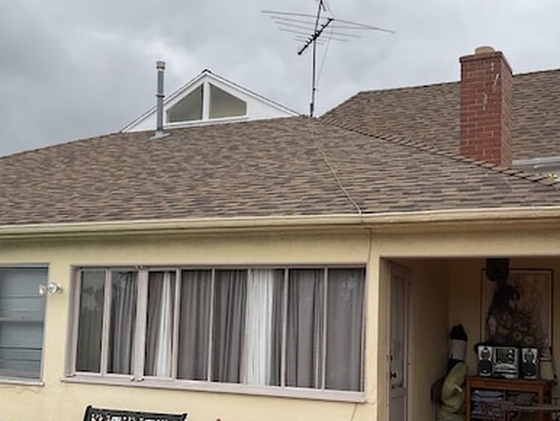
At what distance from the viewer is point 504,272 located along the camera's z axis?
8.84 m

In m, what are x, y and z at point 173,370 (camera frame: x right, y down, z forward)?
(-1.22, 1.83, 7.98)

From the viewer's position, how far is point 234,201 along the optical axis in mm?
8238

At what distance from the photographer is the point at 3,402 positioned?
8.99m

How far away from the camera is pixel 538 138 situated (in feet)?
43.4

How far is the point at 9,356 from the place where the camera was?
364 inches

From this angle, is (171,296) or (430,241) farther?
(171,296)

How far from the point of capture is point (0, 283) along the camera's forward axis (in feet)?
31.0

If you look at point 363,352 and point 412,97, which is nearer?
point 363,352

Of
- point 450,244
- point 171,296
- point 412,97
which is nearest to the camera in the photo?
point 450,244

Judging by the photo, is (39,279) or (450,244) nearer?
(450,244)

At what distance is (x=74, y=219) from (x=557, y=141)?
8.84m

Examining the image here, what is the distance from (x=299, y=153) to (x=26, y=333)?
435 cm

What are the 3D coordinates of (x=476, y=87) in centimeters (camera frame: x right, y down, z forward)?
(257, -160, 928)

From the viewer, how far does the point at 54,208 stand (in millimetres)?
9425

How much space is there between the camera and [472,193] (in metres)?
6.86

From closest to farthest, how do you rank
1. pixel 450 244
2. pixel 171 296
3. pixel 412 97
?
pixel 450 244 → pixel 171 296 → pixel 412 97

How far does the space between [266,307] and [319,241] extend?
0.96 metres

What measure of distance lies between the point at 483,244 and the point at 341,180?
2082mm

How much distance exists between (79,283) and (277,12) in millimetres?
5912

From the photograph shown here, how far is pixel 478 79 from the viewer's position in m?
9.27

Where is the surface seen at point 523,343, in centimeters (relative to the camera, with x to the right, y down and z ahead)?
(309, 169, 883)

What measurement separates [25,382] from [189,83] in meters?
6.29
